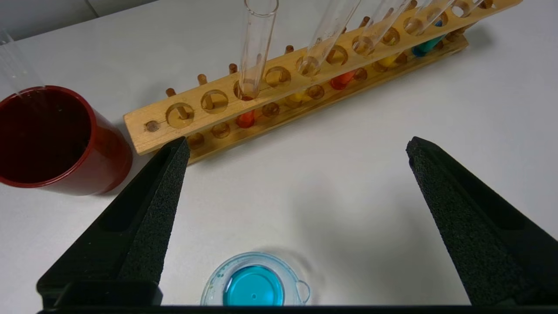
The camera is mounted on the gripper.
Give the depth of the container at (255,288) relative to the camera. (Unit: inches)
11.0 inches
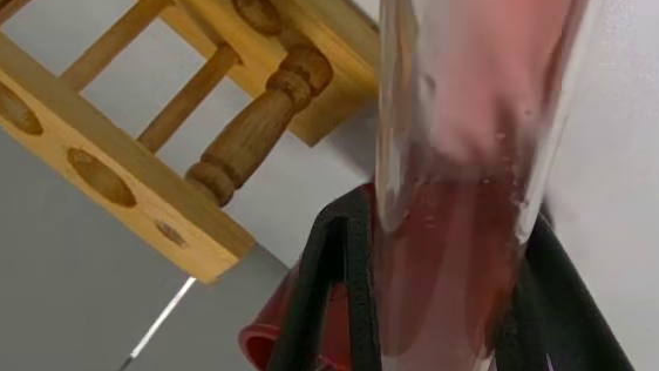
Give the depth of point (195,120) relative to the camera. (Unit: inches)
14.1 inches
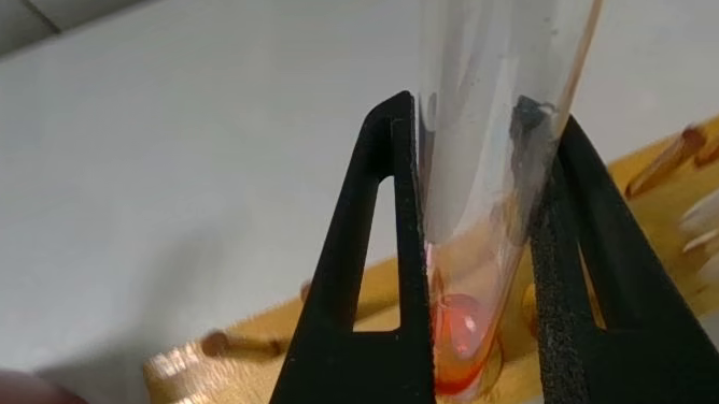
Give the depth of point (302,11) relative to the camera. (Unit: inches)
12.0 inches
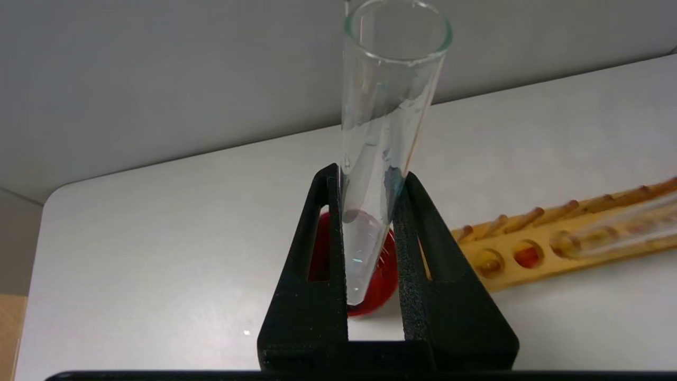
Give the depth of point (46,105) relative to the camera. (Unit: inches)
12.0 inches
